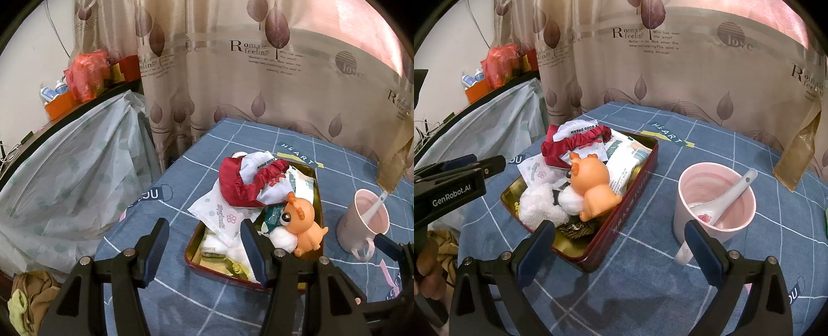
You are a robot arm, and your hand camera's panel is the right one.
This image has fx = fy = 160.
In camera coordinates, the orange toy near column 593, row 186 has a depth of 18 centimeters.
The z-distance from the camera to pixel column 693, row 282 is 14 centimeters.
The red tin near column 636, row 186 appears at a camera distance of 21 centimeters.
